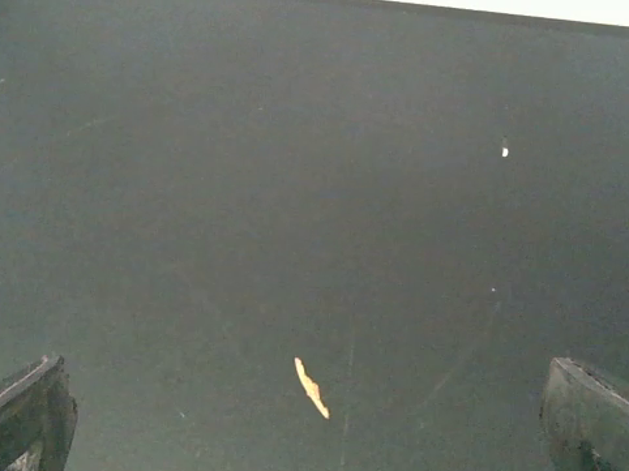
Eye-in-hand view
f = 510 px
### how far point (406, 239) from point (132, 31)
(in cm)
39.1

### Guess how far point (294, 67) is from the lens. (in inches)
18.2

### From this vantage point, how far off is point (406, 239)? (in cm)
35.2

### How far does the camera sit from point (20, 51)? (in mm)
556

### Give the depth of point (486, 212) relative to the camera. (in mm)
352

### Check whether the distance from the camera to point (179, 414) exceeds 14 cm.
Yes

